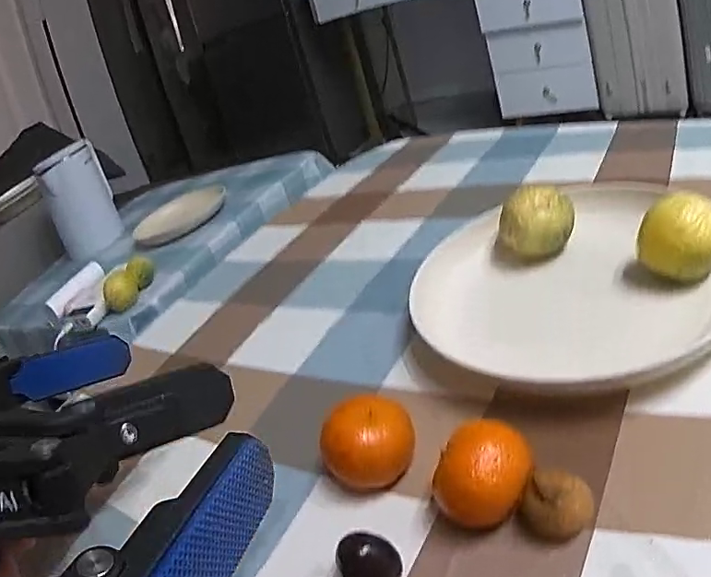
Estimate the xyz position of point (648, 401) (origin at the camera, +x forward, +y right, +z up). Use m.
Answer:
(0.270, 0.154, -0.062)

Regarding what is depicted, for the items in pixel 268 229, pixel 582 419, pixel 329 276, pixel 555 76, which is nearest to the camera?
pixel 582 419

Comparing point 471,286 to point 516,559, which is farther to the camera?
point 471,286

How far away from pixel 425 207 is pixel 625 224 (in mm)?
228

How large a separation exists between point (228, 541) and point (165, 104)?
3469 mm

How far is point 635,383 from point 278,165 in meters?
1.211

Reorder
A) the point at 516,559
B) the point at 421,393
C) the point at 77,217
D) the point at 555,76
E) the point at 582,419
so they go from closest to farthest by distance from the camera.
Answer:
1. the point at 516,559
2. the point at 582,419
3. the point at 421,393
4. the point at 77,217
5. the point at 555,76

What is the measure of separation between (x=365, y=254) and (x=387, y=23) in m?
2.384

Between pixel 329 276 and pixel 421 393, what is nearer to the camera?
pixel 421 393

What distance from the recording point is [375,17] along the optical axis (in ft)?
8.421

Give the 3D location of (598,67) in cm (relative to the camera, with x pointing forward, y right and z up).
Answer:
(193.4, 90.6, 87.1)

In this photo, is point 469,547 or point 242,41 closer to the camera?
point 469,547

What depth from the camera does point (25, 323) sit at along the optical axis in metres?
1.104

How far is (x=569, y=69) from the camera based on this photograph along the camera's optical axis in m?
2.012

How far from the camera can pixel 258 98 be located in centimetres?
273.7

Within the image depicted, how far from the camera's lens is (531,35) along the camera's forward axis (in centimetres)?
201.0

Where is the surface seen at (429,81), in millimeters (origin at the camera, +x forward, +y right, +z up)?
(2727, 338, 1046)

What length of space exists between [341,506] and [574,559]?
5.00 inches

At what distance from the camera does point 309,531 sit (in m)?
0.283

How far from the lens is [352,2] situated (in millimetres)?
2279

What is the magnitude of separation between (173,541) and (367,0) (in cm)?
250.3

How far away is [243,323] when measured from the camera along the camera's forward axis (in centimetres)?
50.6

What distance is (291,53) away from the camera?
2495mm
